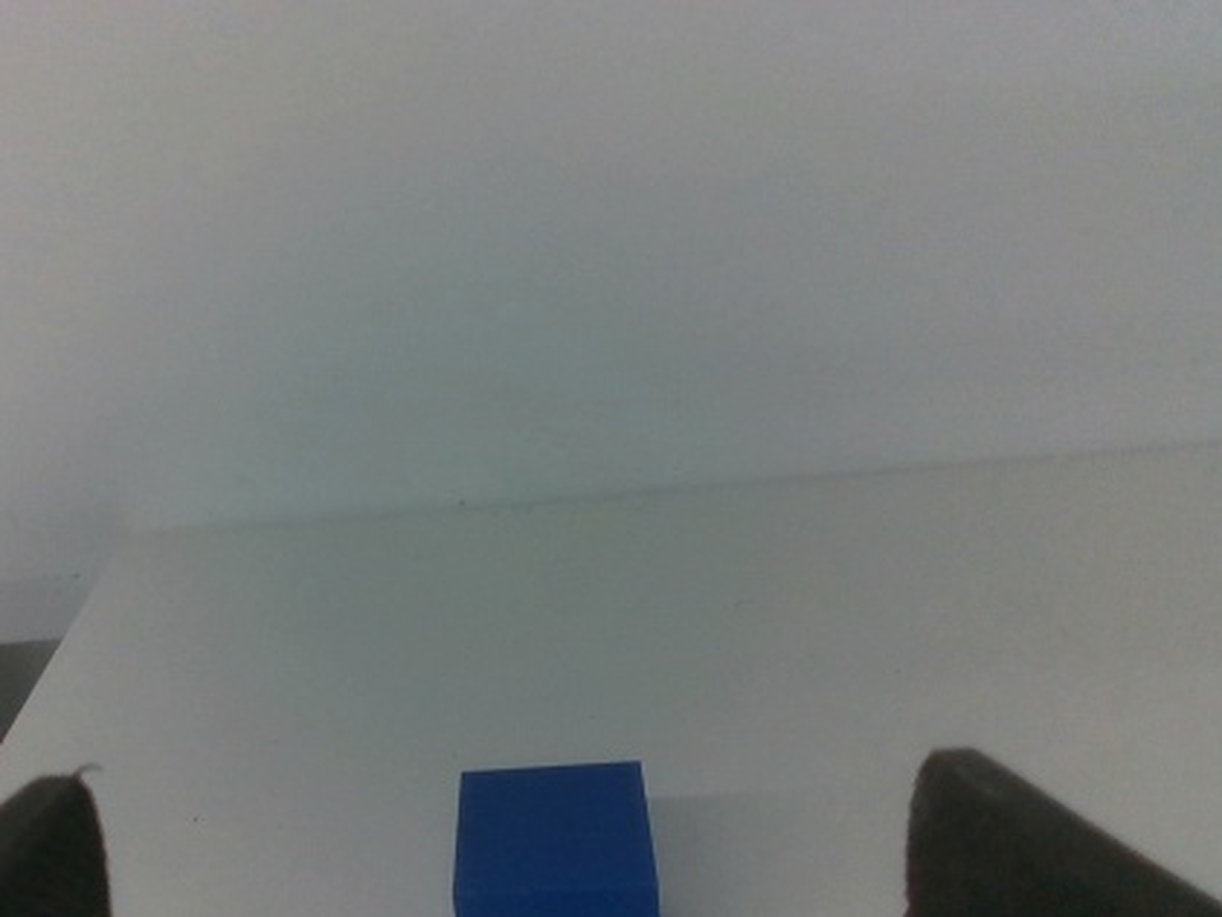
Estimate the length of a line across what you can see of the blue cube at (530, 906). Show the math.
Real size ≈ 4.8 cm
Opposite edges: (454, 912), (656, 898)
Apparent size = √((656 − 454)² + (912 − 898)²) = 202 px
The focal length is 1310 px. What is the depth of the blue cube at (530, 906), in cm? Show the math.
Depth = focal length × real size / apparent size = 1310 × 4.8 / 202 = 31.1 cm
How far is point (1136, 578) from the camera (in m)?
0.515
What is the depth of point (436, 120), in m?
0.554
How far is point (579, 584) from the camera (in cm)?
55.7
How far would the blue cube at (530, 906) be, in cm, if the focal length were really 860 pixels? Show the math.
Depth = focal length × real size / apparent size = 860 × 4.8 / 202 = 20.4 cm
